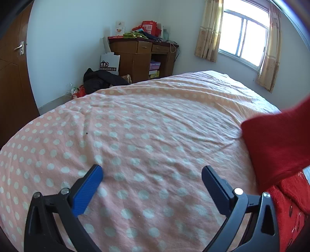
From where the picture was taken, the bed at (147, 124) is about 168 mm away.
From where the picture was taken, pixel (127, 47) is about 1190 mm away.
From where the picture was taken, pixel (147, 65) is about 1452 mm away.
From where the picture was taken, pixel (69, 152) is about 112 mm away.
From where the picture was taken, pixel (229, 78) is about 853 mm away.
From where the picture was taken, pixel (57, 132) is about 128 mm away.
